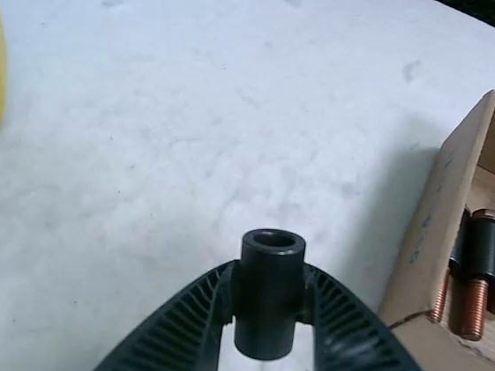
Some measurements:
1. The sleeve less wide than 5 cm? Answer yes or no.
yes
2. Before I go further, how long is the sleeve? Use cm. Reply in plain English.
It's 4.2 cm long.
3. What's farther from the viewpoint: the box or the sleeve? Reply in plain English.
The box is farther.
